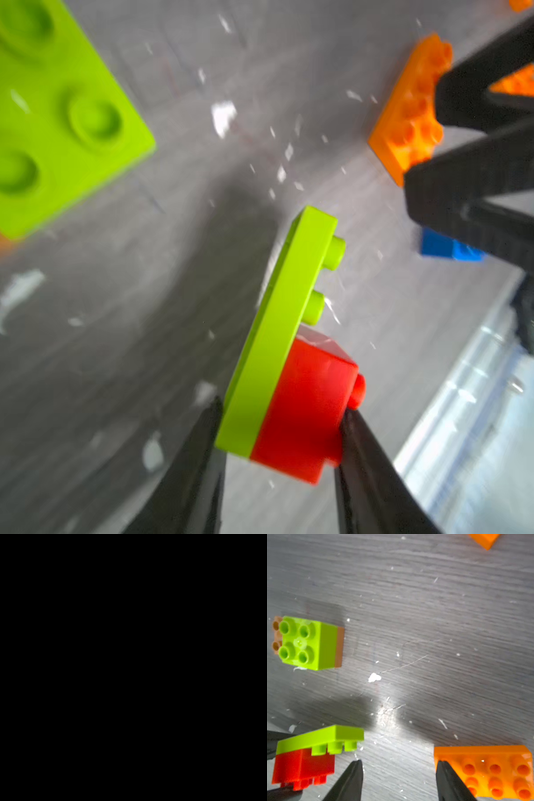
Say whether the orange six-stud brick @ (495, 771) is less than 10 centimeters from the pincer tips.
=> Yes
